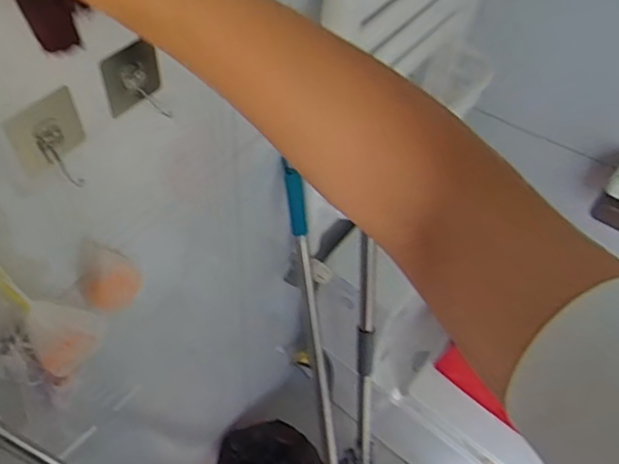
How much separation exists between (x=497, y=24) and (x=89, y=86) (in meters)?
1.316

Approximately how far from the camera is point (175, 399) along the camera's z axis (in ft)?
4.929

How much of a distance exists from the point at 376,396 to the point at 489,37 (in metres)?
1.036

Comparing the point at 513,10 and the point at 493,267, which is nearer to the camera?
the point at 493,267

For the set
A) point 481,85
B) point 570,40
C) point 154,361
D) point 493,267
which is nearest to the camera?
point 493,267

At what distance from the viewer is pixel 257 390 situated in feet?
5.288

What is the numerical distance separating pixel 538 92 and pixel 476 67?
0.580m

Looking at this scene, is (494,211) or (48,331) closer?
(494,211)

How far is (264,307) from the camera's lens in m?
1.578

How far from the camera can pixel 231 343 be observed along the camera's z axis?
1585 millimetres

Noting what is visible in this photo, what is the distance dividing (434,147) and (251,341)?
1368 millimetres

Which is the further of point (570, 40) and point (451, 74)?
point (570, 40)

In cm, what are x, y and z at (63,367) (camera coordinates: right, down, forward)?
(-26.5, 14.8, 52.9)

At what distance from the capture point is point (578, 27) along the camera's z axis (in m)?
1.274

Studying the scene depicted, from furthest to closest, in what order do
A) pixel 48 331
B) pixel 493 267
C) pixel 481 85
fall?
pixel 481 85
pixel 48 331
pixel 493 267

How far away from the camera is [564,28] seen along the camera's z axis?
130.8 centimetres

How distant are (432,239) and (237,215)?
121.0 cm

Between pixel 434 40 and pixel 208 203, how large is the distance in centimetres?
72.7

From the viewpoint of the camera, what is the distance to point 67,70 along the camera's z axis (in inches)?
15.83

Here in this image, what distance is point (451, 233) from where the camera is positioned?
303 millimetres

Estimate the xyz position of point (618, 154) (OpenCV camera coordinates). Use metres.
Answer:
(0.650, -0.167, 1.284)

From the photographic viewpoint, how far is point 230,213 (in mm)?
1482

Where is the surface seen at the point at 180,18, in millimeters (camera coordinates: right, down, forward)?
(-69, -114, 271)
